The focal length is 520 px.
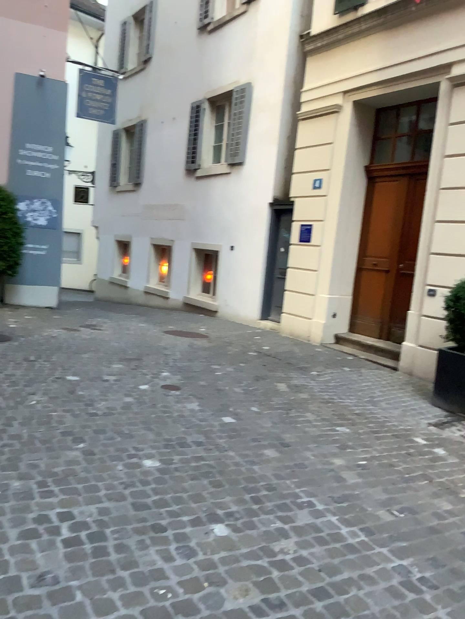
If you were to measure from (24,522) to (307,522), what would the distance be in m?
1.36

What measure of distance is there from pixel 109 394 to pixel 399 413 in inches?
103

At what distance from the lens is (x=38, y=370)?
4.43 metres

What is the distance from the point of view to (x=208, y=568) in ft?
6.97

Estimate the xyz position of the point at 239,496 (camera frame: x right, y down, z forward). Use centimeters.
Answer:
(4, 105, 280)

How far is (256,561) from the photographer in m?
2.23

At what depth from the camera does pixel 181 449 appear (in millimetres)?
3260

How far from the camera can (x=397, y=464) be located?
11.9 ft

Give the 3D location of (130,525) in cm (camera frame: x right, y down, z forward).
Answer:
(-46, 101, 233)

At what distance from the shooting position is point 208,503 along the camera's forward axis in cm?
266

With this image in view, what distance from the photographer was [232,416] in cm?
413

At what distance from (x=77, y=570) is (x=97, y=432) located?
1359 mm

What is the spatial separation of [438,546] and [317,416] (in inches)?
73.5

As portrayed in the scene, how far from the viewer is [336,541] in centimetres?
249

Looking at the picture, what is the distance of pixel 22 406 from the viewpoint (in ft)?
11.5

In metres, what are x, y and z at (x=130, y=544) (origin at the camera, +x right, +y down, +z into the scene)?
(-0.43, 1.03, 2.19)
